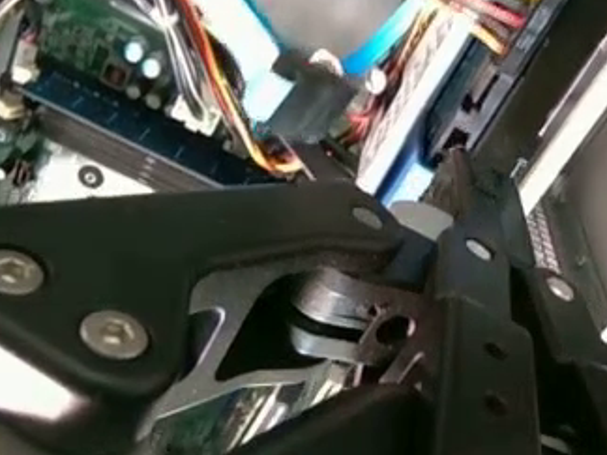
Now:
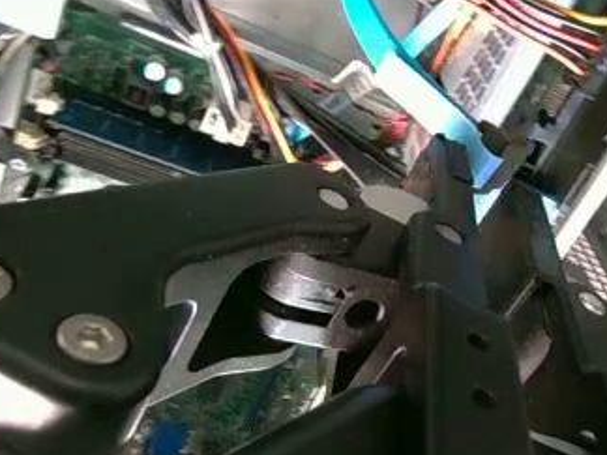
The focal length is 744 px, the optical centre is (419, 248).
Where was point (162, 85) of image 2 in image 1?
[140, 67]
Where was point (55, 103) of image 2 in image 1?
[30, 73]
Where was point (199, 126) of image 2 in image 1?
[172, 111]
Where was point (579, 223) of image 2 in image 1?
hidden
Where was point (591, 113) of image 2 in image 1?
[521, 102]
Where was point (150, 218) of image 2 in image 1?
on the gripper
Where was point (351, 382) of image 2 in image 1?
on the gripper
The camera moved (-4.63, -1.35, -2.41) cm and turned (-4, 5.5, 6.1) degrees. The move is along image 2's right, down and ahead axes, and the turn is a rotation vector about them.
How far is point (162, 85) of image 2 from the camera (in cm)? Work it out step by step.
Same point in image 1: (140, 67)
Lens distortion: small
Corrected for the turn = (140, 67) rotated by (4, -5.5, -6.1) degrees = (27, 39)
Parallax in x = 27 - 162 = -135 px
Pixels from centre = 27 - 419 = -392 px
Depth = (focal length × move right - pixels from centre × move ahead) / parallax = (744 × (-4.63) - (-392) × (-2.41)) / (-135) = (-3444.72 - 944.72) / (-135) = -4389.44 / (-135) = 32.5 cm
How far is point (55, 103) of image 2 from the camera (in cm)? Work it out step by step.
Same point in image 1: (30, 73)
Lens distortion: small
Corrected for the turn = (30, 73) rotated by (4, -5.5, -6.1) degrees = (-95, 55)
Parallax in x = -95 - 55 = -150 px
Pixels from centre = -95 - 419 = -514 px
Depth = (focal length × move right - pixels from centre × move ahead) / parallax = (744 × (-4.63) - (-514) × (-2.41)) / (-150) = (-3444.72 - 1238.74) / (-150) = -4683.46 / (-150) = 31.2 cm
